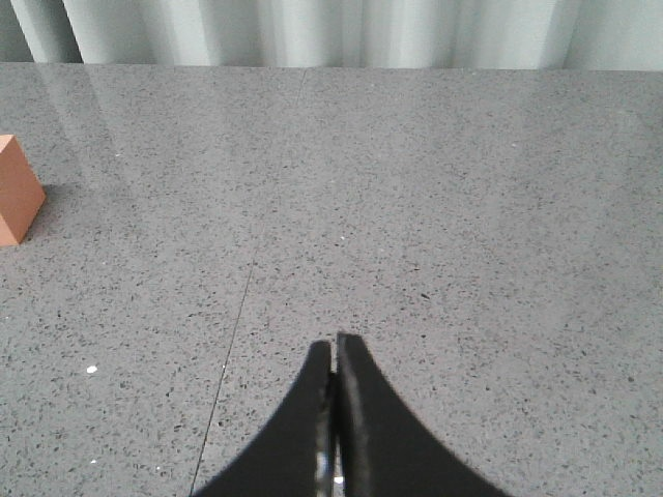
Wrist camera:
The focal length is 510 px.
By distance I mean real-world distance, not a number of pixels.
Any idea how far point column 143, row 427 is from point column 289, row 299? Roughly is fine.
Approximately 12 cm.
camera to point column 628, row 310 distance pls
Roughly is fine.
Approximately 34 cm.
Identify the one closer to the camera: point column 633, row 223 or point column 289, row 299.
Point column 289, row 299.
